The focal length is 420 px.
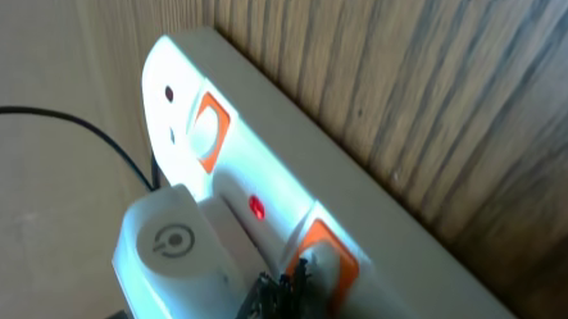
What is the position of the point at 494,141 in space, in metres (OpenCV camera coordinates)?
(0.039, -0.003, 0.076)

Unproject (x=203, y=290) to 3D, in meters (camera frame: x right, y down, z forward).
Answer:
(-0.018, 0.030, 0.096)

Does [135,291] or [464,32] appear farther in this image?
[135,291]

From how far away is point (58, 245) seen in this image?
57.7cm

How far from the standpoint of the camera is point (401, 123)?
0.093 m

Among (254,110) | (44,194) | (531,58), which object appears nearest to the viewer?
(531,58)

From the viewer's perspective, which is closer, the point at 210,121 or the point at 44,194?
the point at 210,121

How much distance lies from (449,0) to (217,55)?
8.3cm

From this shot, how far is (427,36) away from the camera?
0.079 meters

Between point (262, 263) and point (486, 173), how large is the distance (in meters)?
0.059

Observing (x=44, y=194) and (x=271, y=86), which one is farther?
(x=44, y=194)

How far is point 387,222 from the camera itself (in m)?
0.096

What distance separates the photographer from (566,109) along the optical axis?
0.064 meters

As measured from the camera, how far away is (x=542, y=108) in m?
0.066

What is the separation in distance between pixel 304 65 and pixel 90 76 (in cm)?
37.1

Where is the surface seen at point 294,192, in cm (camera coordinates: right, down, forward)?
(0.3, 0.8, 10.3)

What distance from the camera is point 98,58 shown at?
1.172ft

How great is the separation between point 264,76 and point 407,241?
0.071m

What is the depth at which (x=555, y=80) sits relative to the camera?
6.3 cm

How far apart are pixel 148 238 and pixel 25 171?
444 millimetres

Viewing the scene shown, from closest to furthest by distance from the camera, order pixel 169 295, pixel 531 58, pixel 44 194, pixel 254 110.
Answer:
pixel 531 58, pixel 169 295, pixel 254 110, pixel 44 194

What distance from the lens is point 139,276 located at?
0.326 ft
